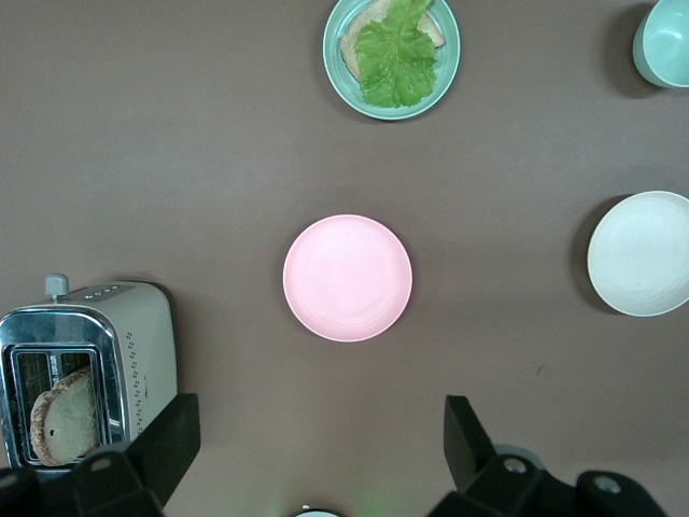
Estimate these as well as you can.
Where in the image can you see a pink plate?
(347, 276)
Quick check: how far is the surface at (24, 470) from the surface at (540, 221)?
My estimate is 686 millimetres.
